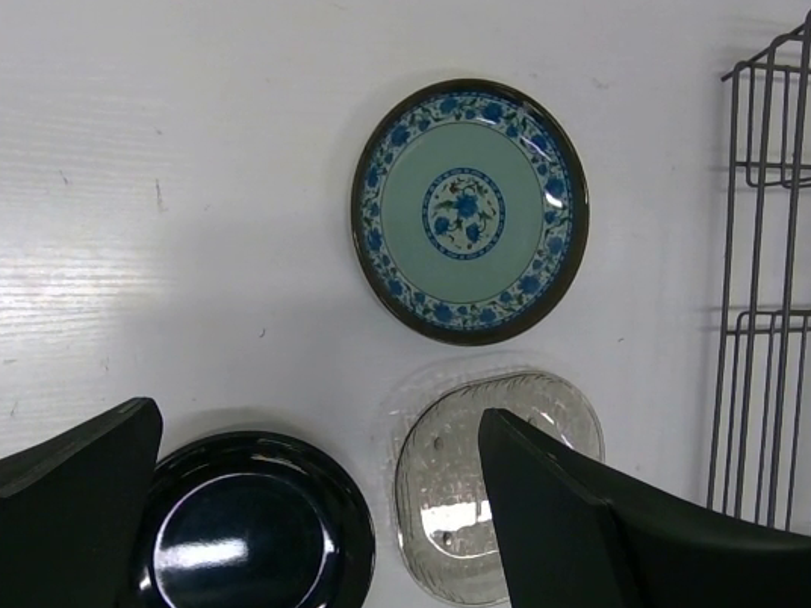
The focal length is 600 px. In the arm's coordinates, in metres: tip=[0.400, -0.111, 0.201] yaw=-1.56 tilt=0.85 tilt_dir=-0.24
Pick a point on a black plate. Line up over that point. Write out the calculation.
Black plate: pixel (251, 569)
Where the gripper would land: (236, 357)
Error right in the picture: about 0.008 m
Error up in the picture: about -0.120 m
Picture right, in the arm's axes = (cos(yaw), sin(yaw)) = (cos(-1.56), sin(-1.56)) = (0.011, -1.000)
Picture up, in the arm's axes = (-sin(yaw), cos(yaw)) = (1.000, 0.011)
Move = error right * picture right + error up * picture up = 0.008 * (0.011, -1.000) + (-0.120) * (1.000, 0.011) = (-0.120, -0.009) m
New position = tip + move = (0.400, -0.111) + (-0.120, -0.009) = (0.280, -0.120) m
Length of the move = sqrt((-0.120)^2 + (-0.009)^2) = 0.120 m
Lined up already (within 0.02 m)? 0.120 >= 0.02, so no
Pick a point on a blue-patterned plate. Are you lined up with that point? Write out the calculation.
Blue-patterned plate: pixel (469, 206)
Where the gripper would land: (236, 357)
Error right in the picture: about 0.135 m
Error up in the picture: about 0.089 m
Picture right, in the arm's axes = (cos(yaw), sin(yaw)) = (cos(-1.56), sin(-1.56)) = (0.011, -1.000)
Picture up, in the arm's axes = (-sin(yaw), cos(yaw)) = (1.000, 0.011)
Move = error right * picture right + error up * picture up = 0.135 * (0.011, -1.000) + 0.089 * (1.000, 0.011) = (0.090, -0.134) m
New position = tip + move = (0.400, -0.111) + (0.090, -0.134) = (0.490, -0.245) m
Length of the move = sqrt(0.090^2 + (-0.134)^2) = 0.161 m
Lined up (within 0.02 m)? 0.161 >= 0.02, so no
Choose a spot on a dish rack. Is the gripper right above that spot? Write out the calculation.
Dish rack: pixel (766, 480)
Where the gripper would land: (236, 357)
Error right in the picture: about 0.389 m
Error up in the picture: about -0.096 m
Picture right, in the arm's axes = (cos(yaw), sin(yaw)) = (cos(-1.56), sin(-1.56)) = (0.011, -1.000)
Picture up, in the arm's axes = (-sin(yaw), cos(yaw)) = (1.000, 0.011)
Move = error right * picture right + error up * picture up = 0.389 * (0.011, -1.000) + (-0.096) * (1.000, 0.011) = (-0.092, -0.390) m
New position = tip + move = (0.400, -0.111) + (-0.092, -0.390) = (0.308, -0.501) m
Length of the move = sqrt((-0.092)^2 + (-0.390)^2) = 0.401 m
Lined up (within 0.02 m)? 0.401 >= 0.02, so no
